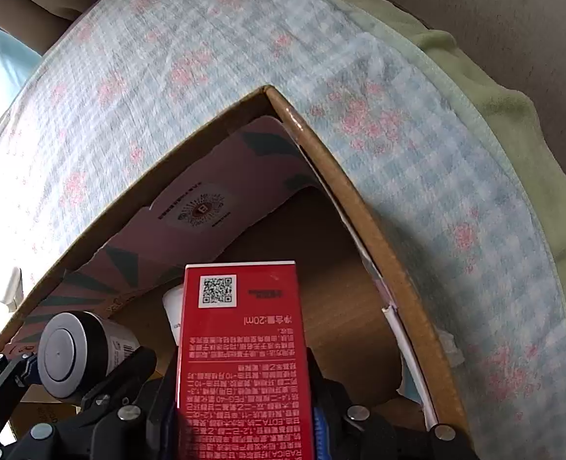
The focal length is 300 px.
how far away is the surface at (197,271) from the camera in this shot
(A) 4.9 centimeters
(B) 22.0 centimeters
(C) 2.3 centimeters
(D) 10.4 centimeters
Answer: D
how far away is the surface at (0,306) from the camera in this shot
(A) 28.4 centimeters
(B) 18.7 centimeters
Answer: A
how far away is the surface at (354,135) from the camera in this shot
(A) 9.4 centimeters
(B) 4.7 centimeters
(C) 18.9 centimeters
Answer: C
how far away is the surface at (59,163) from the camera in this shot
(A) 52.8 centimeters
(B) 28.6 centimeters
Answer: B
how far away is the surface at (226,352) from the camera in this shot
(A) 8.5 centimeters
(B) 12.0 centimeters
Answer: A
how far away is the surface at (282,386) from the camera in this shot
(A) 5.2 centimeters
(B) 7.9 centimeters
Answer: B
